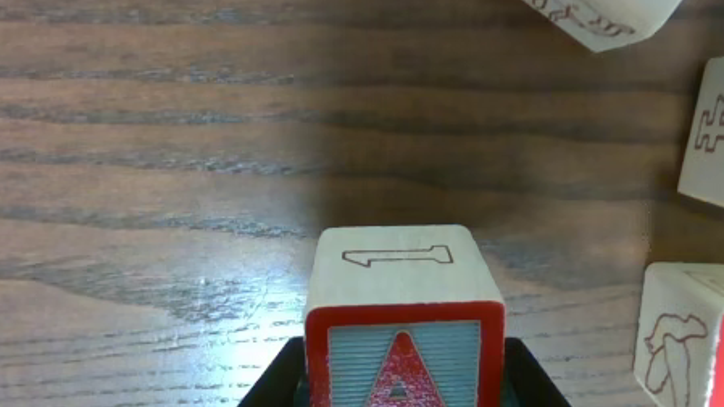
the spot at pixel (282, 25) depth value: 12 cm
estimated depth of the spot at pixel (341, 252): 9 cm
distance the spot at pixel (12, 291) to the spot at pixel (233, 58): 8 cm
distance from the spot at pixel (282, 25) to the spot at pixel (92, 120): 5 cm
